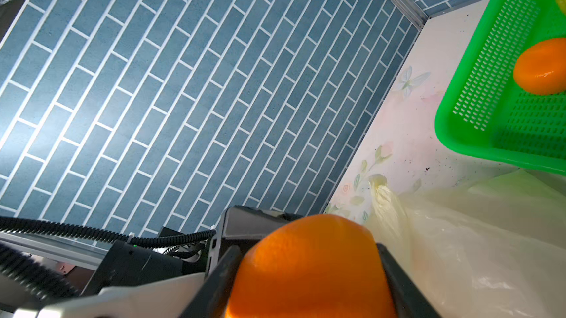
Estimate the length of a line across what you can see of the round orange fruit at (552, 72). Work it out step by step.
True size ≈ 7.2 cm
Endpoints: (539, 42), (561, 91)
Apparent size = √((561 − 539)² + (91 − 42)²) = 54 px
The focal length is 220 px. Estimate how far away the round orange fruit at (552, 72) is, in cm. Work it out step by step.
Distance from the camera = focal length × true size / apparent size = 220 × 7.2 / 54 = 29.3 cm
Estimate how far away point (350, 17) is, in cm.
69.3
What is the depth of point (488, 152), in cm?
28.5
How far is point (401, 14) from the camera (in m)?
0.747
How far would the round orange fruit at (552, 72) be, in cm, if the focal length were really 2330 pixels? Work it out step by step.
Distance from the camera = focal length × true size / apparent size = 2330 × 7.2 / 54 = 310.7 cm
